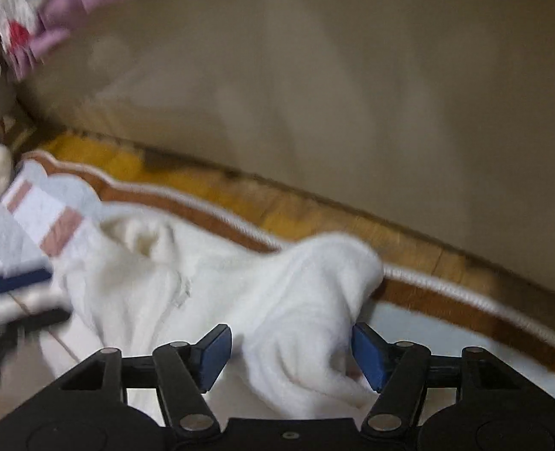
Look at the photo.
**What's the distance to the surface at (249, 233) from the camera position, in cm?**
23.1cm

**From where the camera is, is the surface at (83, 89) the more distant one compared to the surface at (142, 369)? Answer yes or no.**
yes

**Determine the distance from the surface at (427, 303) to the surface at (491, 234). [cm]**
5.7cm

**Distance of the surface at (491, 234) from the lens, in cm?**
15.5cm

**What's the range from the camera to the surface at (125, 147), in cm?**
37.9cm

